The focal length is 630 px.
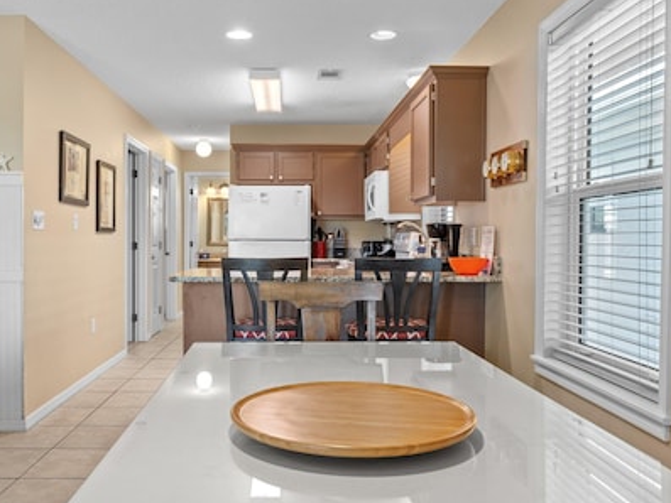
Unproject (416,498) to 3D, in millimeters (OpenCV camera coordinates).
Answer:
(94, 289, 747)

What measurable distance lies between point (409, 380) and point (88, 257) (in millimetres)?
3951

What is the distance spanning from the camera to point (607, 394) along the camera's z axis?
2316mm

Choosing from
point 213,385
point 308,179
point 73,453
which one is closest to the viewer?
point 213,385

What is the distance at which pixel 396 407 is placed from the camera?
1.09m

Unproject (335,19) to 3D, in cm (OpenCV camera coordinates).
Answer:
(0, -135, 364)

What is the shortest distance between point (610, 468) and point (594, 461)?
0.03m

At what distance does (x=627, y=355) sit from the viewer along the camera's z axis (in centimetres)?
235

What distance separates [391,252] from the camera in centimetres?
638

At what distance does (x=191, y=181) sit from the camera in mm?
8899

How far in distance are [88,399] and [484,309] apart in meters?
2.75

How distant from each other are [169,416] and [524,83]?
2637 mm

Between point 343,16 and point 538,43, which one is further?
point 343,16

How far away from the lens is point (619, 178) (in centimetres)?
237

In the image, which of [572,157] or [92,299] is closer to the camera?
[572,157]

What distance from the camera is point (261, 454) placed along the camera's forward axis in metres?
0.90

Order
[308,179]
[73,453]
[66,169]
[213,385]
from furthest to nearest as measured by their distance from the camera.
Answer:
[308,179], [66,169], [73,453], [213,385]

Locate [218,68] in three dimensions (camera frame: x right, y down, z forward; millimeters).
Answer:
(-862, -1351, 4573)

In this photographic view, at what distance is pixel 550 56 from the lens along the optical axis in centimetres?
289

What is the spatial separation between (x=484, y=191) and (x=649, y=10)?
5.55ft

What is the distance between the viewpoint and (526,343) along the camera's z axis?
3.11 metres

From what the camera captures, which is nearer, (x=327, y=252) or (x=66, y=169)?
(x=66, y=169)

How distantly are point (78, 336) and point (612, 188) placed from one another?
3709 mm
